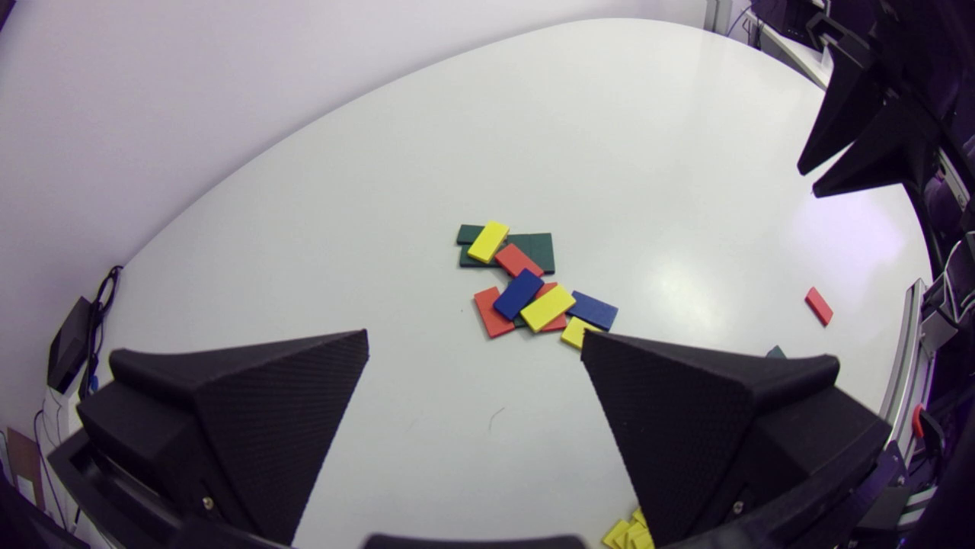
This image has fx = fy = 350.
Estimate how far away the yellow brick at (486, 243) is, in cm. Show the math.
Physical size ≈ 4.1 cm
Edge pixels: (476, 258), (500, 223)
Size in pixels = √((500 − 476)² + (258 − 223)²) = 42 px
Distance from the camera = focal length × physical size ÷ size in pixels = 350 × 4.1 ÷ 42 = 34.2 cm
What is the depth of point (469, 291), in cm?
30.1
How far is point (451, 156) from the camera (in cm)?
41.4
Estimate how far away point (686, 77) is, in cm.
47.7
